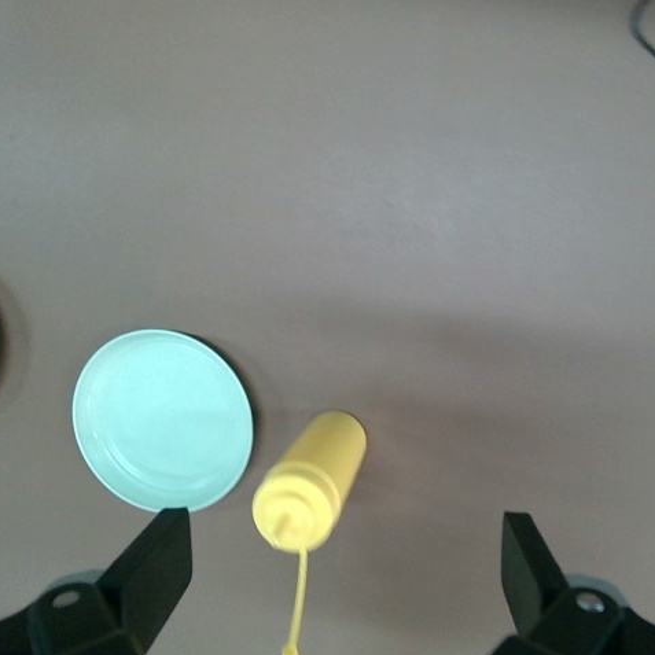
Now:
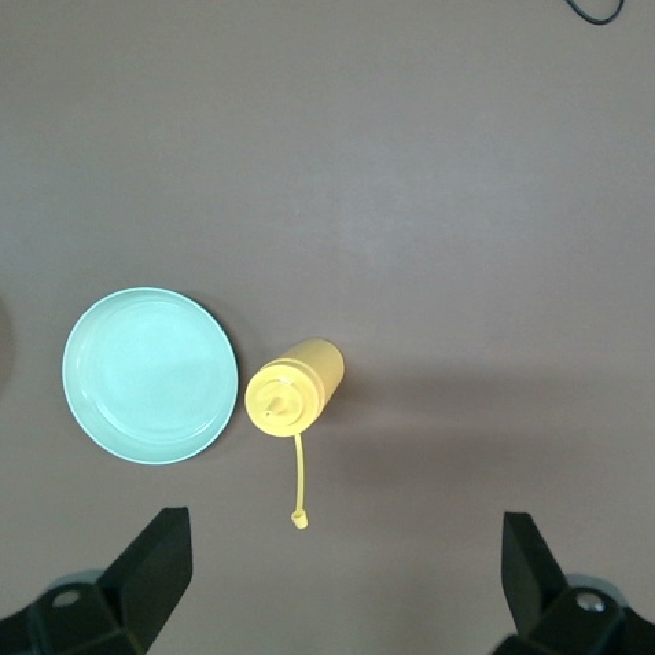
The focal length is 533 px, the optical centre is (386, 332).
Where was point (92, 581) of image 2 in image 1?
on the gripper
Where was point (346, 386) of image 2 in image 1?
[366, 464]
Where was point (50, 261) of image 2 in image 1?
[74, 281]
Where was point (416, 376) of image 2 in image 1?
[440, 467]
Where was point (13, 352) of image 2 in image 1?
[27, 366]
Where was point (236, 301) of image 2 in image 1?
[262, 356]
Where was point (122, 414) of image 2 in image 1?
[129, 450]
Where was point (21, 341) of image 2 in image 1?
[36, 357]
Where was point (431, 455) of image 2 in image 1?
[442, 549]
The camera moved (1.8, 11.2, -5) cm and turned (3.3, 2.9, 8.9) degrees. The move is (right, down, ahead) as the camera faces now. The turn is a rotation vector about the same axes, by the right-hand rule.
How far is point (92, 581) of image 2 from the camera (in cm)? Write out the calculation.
Match in image 1: it moves with the camera, so can't triangulate
Depth ≈ 11.1 cm
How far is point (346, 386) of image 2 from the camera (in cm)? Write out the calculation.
Match in image 1: (366, 464)
Lens distortion: small
Without the rotation = (366, 464) rotated by (-3.3, -2.9, -8.9) degrees = (362, 501)
Shift in y = 501 − 386 = 115 px
Pixels from centre = 501 − 332 = 169 px
Depth = (focal length × move down − pixels from centre × move ahead) / shift = (533 × 11.2 − 169 × (-5)) / 115 = (5969.6 − (-845)) / 115 = 6814.6 / 115 = 59.3 cm
